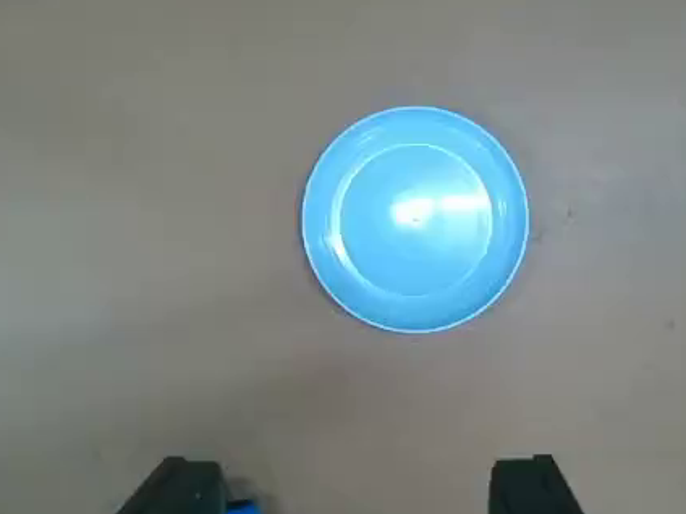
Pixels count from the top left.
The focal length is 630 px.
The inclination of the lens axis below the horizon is 83 deg.
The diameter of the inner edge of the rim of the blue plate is 0.186 meters.
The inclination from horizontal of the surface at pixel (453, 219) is 1 deg.
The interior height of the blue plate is 0.018 meters.
